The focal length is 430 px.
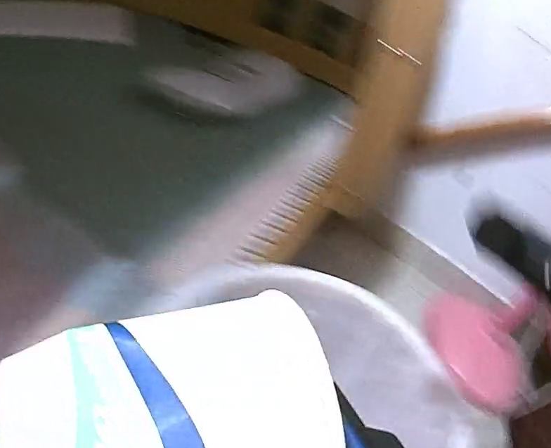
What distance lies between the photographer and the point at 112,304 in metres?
0.35

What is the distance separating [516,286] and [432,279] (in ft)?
0.94

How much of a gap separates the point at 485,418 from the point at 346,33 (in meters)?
1.03

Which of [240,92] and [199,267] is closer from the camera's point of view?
[199,267]

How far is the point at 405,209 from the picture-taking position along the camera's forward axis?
49.86 inches

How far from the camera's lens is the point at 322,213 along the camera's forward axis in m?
0.70

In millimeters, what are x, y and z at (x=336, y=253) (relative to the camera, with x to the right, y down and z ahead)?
(174, 79, 1206)

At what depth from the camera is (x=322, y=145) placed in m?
0.81

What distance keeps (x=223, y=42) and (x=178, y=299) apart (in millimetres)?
1068

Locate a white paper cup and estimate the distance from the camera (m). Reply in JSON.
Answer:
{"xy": [185, 444], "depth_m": 0.085}

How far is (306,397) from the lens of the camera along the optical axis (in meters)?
0.10

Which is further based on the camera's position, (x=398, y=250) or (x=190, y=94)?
(x=398, y=250)

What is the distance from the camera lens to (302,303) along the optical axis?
0.35 m

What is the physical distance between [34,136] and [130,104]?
0.20 metres

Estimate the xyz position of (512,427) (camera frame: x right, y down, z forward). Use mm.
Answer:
(672, 496, 941)

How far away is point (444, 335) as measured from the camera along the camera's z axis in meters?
1.04

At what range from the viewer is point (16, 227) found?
37.4 centimetres

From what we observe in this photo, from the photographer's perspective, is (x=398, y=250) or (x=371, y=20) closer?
(x=371, y=20)

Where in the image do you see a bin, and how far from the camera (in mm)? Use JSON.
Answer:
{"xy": [396, 338], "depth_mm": 348}
